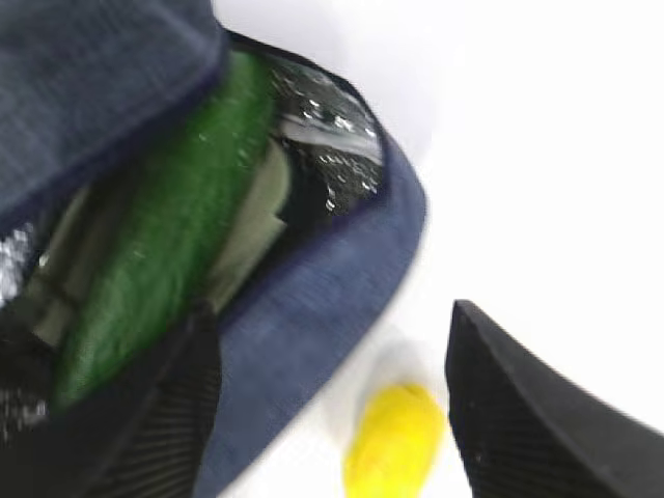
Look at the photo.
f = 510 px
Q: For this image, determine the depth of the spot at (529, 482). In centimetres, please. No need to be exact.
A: ~7 centimetres.
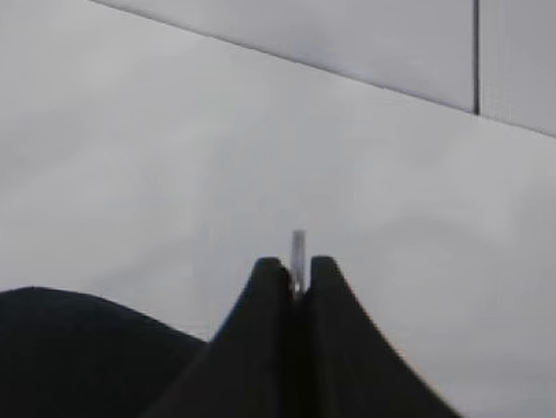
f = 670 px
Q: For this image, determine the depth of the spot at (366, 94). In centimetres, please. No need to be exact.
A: ~44 centimetres.
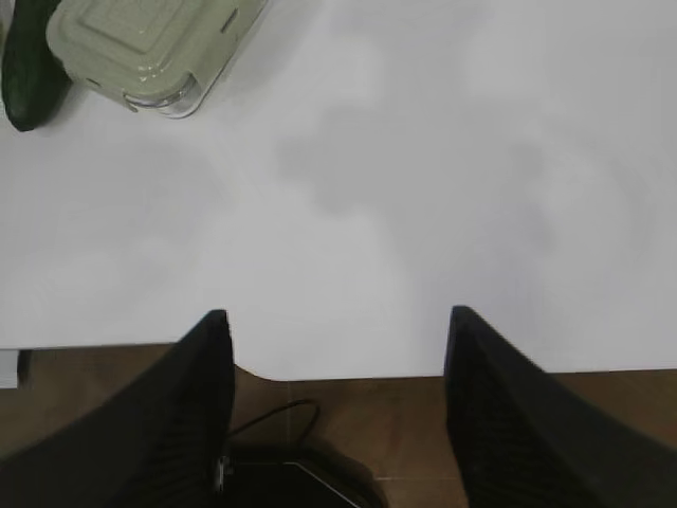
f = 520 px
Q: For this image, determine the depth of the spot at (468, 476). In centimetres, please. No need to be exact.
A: ~10 centimetres.
